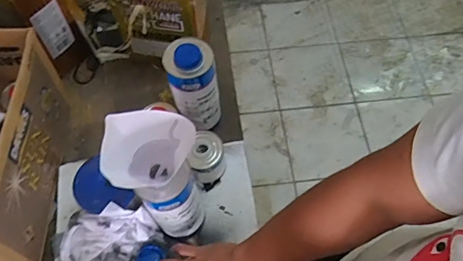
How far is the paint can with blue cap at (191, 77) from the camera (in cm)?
77.4
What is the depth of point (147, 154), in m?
0.531
